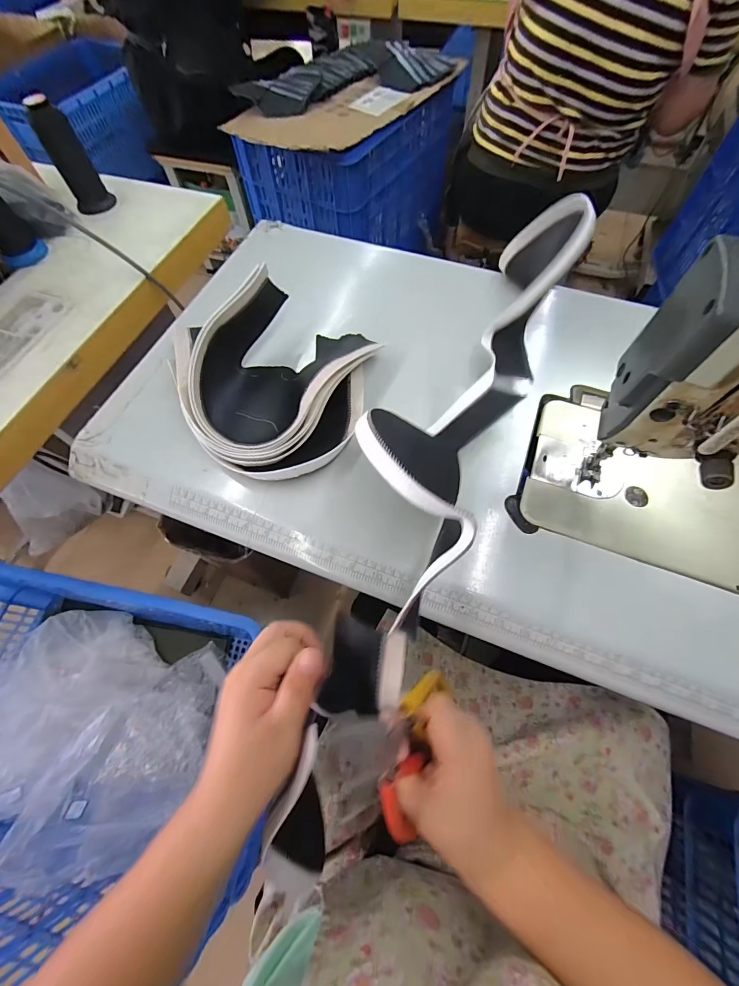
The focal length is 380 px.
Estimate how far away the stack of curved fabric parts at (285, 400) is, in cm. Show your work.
Edge pixels: (178, 324), (349, 441)
Real span: about 24.2 cm
Span in pixels = sqrt((349 - 178)^2 + (441 - 324)^2) = 207 px
Depth = focal length * real span / span in pixels = 380 * 24.2 / 207 = 44.4 cm
